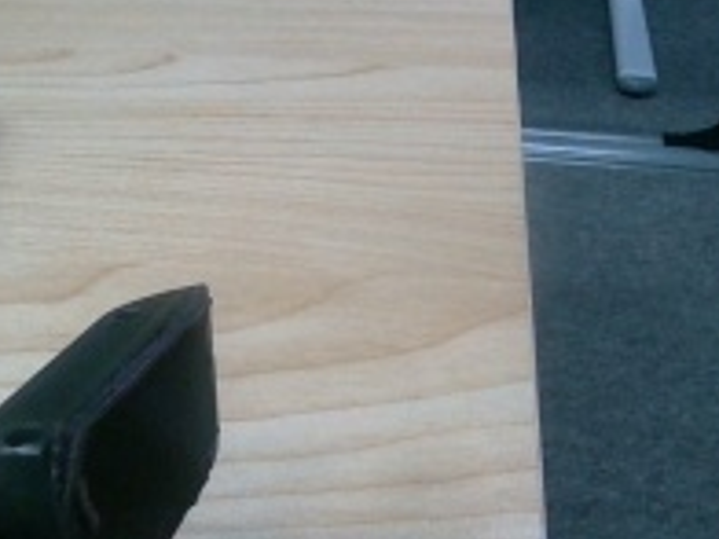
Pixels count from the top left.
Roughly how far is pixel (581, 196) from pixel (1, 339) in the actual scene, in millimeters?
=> 1156 mm
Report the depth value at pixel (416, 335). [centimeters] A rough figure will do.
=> 17 cm
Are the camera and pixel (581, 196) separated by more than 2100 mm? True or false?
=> false
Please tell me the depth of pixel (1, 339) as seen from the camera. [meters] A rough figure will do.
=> 0.17 m
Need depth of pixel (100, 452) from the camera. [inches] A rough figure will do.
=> 3 in
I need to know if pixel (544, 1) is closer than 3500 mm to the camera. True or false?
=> true
